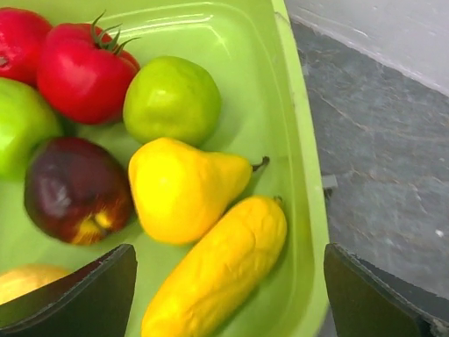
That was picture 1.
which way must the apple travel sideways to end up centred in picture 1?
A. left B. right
B. right

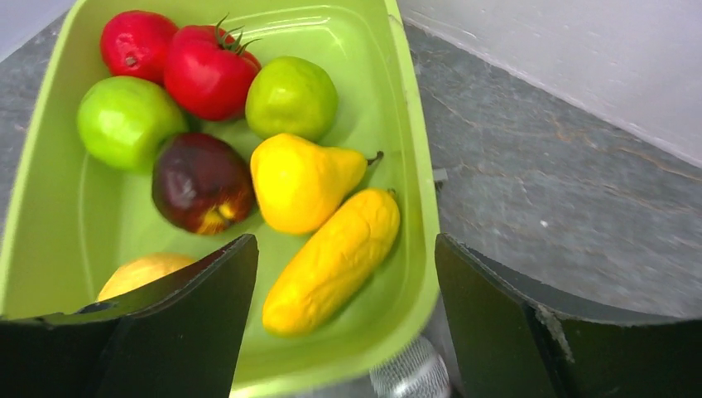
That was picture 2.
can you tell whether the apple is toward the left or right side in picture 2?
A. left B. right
A. left

